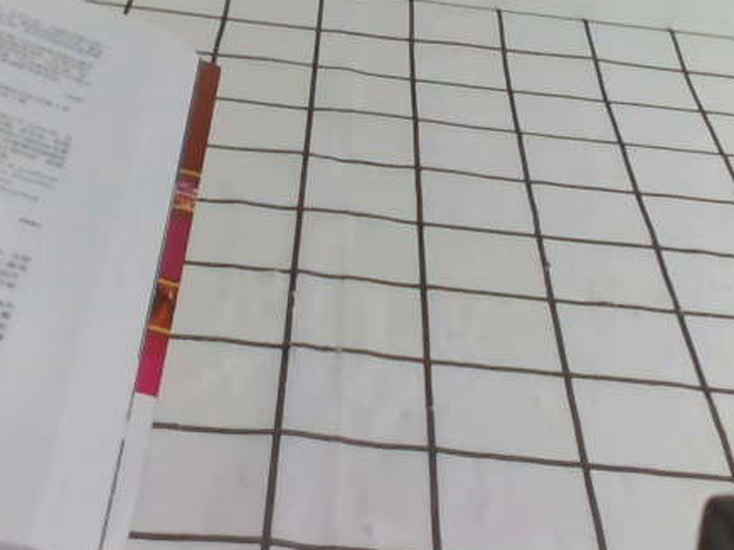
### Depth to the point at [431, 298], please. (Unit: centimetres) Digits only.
36.8

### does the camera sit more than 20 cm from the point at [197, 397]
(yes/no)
yes

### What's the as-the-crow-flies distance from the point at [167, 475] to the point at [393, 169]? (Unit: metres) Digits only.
0.188

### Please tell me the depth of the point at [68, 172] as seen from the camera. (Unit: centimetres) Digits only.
34.1

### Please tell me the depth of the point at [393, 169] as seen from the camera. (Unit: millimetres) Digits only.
432

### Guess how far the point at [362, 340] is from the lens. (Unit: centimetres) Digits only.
34.5

